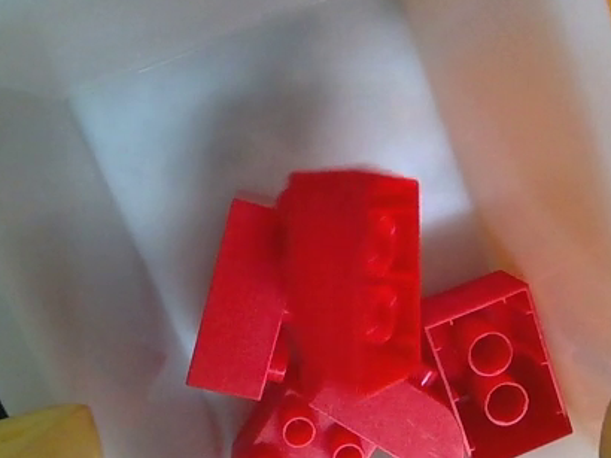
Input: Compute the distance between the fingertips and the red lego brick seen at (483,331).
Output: Around 7.7 centimetres
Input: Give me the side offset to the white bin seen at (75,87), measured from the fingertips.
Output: 7.0 centimetres to the left
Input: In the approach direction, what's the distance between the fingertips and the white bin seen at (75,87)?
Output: Around 8.0 centimetres
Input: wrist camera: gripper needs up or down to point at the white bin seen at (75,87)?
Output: Up
